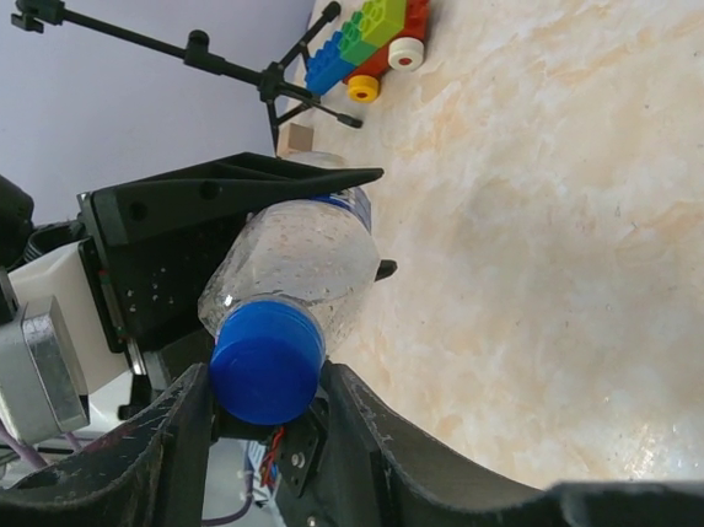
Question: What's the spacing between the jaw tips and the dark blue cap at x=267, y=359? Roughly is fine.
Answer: 1 cm

